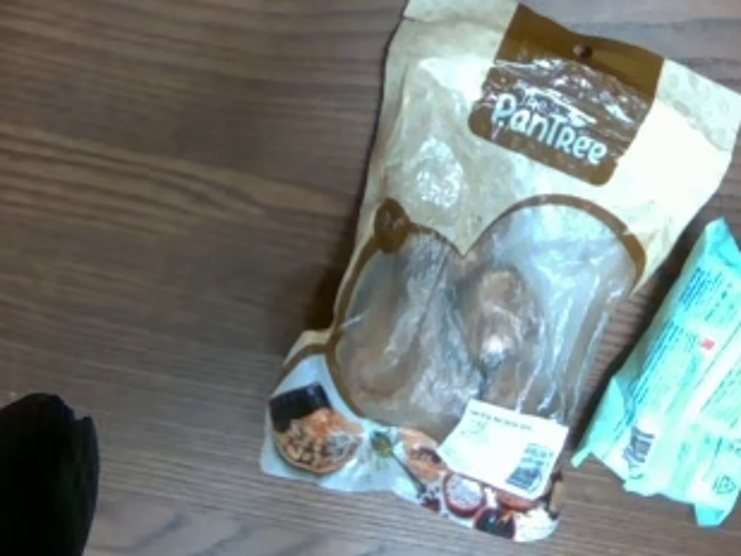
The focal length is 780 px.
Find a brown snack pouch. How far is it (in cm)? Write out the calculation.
Position in the image: (555, 137)
Opposite edges: (403, 495), (586, 37)
Size in pixels = sqrt((586 - 403)^2 + (495 - 37)^2) = 493 px
True size ≈ 21.5 cm
Distance = focal length * true size / size in pixels = 780 * 21.5 / 493 = 34.0 cm
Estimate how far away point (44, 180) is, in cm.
33.8
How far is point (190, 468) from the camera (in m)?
0.36
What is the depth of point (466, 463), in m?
0.33
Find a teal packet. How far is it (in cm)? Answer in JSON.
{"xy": [730, 353], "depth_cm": 33.9}
